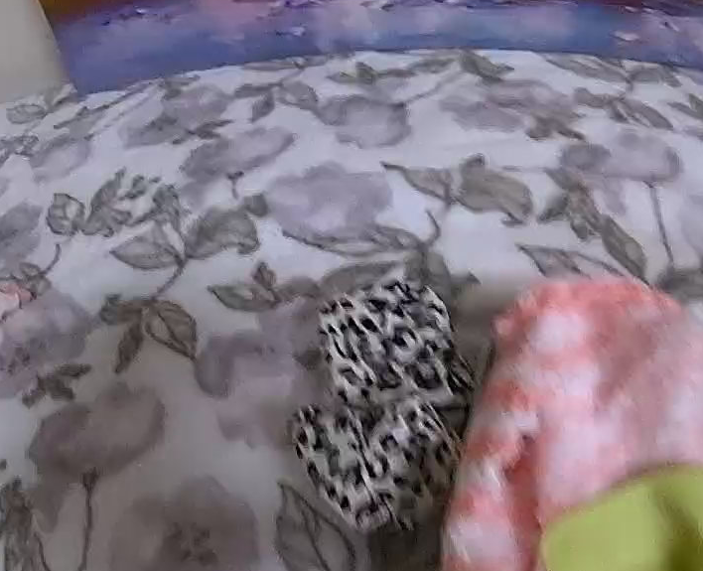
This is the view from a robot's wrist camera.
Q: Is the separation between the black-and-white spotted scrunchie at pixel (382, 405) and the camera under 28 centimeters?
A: yes
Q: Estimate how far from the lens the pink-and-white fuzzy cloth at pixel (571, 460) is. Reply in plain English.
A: The pink-and-white fuzzy cloth at pixel (571, 460) has a depth from the camera of 15.9 centimeters.
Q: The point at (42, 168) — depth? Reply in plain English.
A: Seen from the camera, the point at (42, 168) lies at a depth of 39.0 centimeters.
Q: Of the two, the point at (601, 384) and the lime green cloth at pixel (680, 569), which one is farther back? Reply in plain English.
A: Depth comparison of the point at (601, 384) and the lime green cloth at pixel (680, 569): the farther is the point at (601, 384).
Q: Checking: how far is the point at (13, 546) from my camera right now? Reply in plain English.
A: The point at (13, 546) sits 21.1 centimeters from the camera.
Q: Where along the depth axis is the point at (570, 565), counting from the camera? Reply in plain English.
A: The point at (570, 565) sits 14.8 centimeters from the camera.
